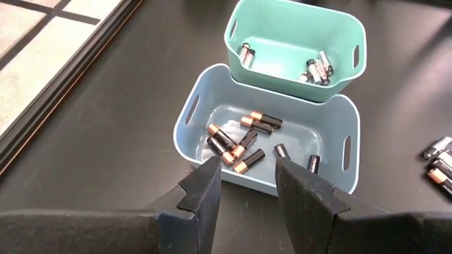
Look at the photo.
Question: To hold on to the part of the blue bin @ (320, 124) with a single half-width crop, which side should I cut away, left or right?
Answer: left

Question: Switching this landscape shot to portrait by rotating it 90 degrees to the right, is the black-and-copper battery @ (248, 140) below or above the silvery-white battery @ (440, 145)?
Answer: above

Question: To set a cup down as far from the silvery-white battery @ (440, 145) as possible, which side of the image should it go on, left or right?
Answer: left

